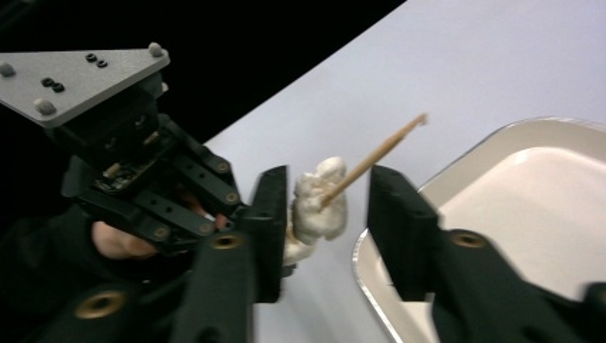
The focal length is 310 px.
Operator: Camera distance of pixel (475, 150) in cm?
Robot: 19.0 cm
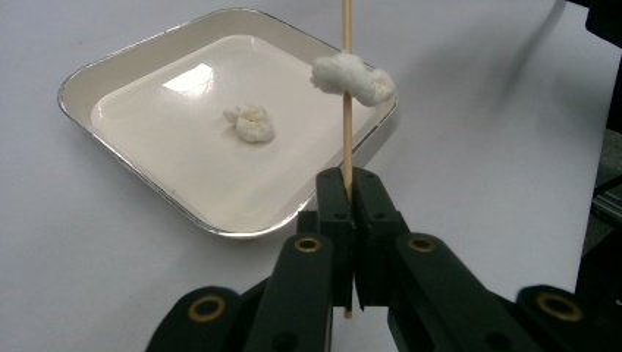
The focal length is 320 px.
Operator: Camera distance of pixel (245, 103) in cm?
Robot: 20.0 cm
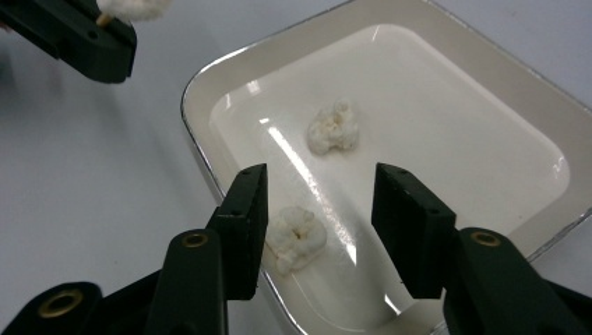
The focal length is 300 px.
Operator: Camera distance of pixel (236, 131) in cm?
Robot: 15.5 cm
